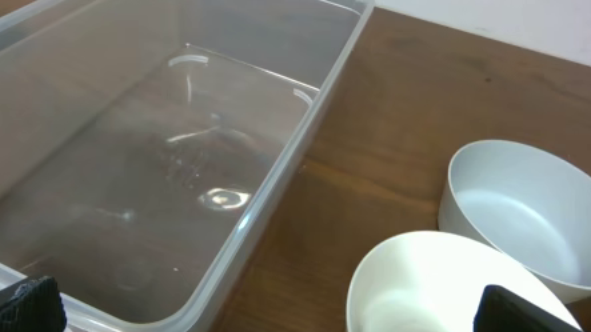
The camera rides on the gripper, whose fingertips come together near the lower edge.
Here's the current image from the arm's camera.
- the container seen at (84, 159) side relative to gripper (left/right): Left.
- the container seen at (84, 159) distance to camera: 0.307 m.
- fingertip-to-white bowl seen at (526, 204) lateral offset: Right: 0.199 m.
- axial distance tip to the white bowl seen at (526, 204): 0.213 m.
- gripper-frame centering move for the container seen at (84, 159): Left: 0.128 m; down: 0.057 m.
